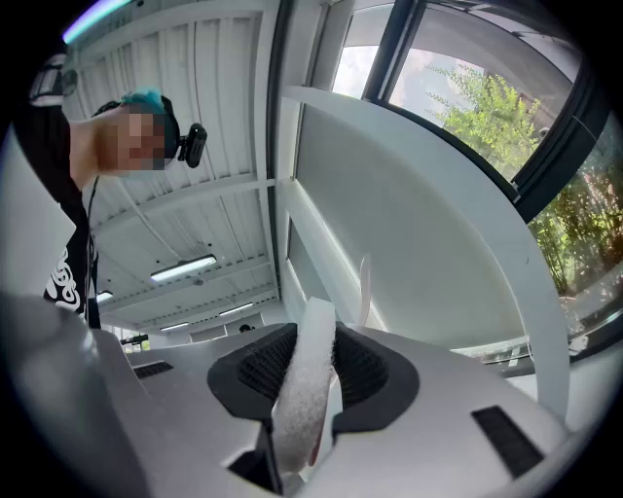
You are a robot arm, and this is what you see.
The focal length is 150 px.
### Need to know the nearer one: pixel (354, 299) or pixel (274, 266). Answer in a sentence.
Pixel (354, 299) is nearer.

### What depth does the camera see pixel (424, 284) at? I need it in cm. Tell me briefly.
51 cm from the camera.

### Give me the range from the camera to pixel (228, 272). I need it in cm. Answer in a sentence.
It's roughly 308 cm from the lens.

